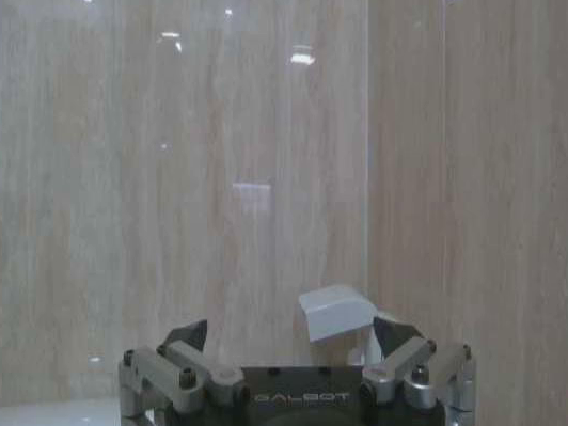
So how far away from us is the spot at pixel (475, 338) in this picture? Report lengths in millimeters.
360 mm.
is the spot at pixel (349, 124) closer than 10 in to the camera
Nope.
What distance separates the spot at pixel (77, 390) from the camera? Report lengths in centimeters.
55.7 cm.
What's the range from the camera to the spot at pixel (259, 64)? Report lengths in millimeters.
633 mm.
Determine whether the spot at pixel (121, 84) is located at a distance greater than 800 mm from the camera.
Nope.
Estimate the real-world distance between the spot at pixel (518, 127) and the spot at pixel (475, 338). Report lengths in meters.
0.164 m.
